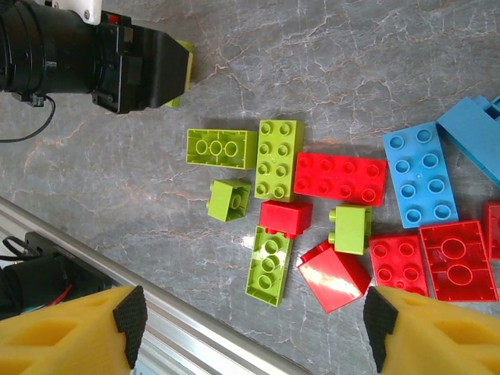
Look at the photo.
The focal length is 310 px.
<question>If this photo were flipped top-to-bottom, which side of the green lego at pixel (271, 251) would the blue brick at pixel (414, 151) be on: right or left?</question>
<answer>right</answer>
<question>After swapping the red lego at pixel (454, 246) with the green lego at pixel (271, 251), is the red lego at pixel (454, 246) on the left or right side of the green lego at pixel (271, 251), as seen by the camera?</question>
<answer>left</answer>
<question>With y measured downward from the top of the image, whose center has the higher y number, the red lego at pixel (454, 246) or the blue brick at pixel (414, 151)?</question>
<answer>the red lego</answer>
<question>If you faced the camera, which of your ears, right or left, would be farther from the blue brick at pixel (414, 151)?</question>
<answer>right</answer>
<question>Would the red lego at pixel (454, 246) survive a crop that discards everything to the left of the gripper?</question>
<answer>yes</answer>
